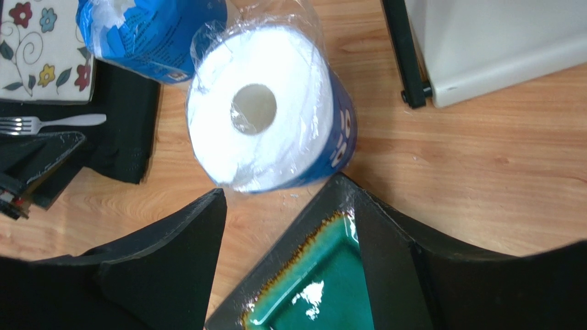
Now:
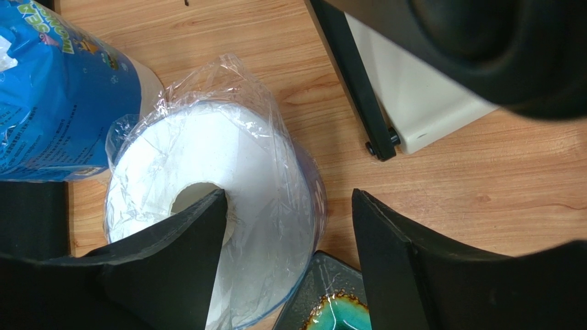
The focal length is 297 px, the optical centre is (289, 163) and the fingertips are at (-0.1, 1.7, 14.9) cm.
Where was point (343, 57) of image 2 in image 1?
[389, 2]
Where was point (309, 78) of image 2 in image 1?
[365, 30]
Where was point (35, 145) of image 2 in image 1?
[151, 41]
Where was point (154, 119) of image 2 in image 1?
[234, 30]
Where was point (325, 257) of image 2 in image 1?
[347, 181]
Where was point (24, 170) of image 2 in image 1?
[140, 60]
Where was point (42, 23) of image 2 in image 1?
out of view
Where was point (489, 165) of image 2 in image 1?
[516, 131]
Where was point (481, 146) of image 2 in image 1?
[512, 112]
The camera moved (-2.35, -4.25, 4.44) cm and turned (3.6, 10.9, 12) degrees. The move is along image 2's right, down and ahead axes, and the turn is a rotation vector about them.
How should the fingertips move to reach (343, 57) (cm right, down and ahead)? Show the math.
Match in image 1: (389, 2)
Lens distortion: small
Corrected for the turn = (389, 2) rotated by (-3.6, -10.9, -12) degrees = (297, 20)
Parallax in x = 297 − 343 = -46 px
Pixels from centre = 297 − 289 = 8 px
Depth = (focal length × move right − pixels from centre × move ahead) ÷ parallax = (297 × (-2.35) − 8 × 4.44) ÷ (-46) = (-697.95 − 35.52) ÷ (-46) = -733.47 ÷ (-46) = 15.9 cm
Right of the camera = (x − centre x) × depth ÷ focal length = (343 − 289) × 15.9 ÷ 297 = 2.9 cm
Down from the camera = (y − centre y) × depth ÷ focal length = (57 − 163) × 15.9 ÷ 297 = -5.7 cm
Offset = (right, down, depth) − fingertips = (2.9, -5.7, 15.9) − (-0.1, 1.7, 14.9) = (3.0, -7.4, 1.0) cm
Between the fingers? no
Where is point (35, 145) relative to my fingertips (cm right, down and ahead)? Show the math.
Match in image 1: (151, 41)
Lens distortion: small
Corrected for the turn = (151, 41) rotated by (-3.6, -10.9, -12) degrees = (55, 89)
Parallax in y = 89 − 145 = -56 px
Pixels from centre = 89 − 163 = -74 px
Depth = (focal length × move down − pixels from centre × move ahead) ÷ parallax = (297 × (-4.25) − (-74) × 4.44) ÷ (-56) = (-1262.25 − (-328.56)) ÷ (-56) = -933.69 ÷ (-56) = 16.7 cm
Right of the camera ≈ -14.5 cm
Down from the camera ≈ -1.0 cm
Offset = (right, down, depth) − fingertips = (-14.5, -1.0, 16.7) − (-0.1, 1.7, 14.9) = (-14.4, -2.7, 1.8) cm
Between the fingers? no
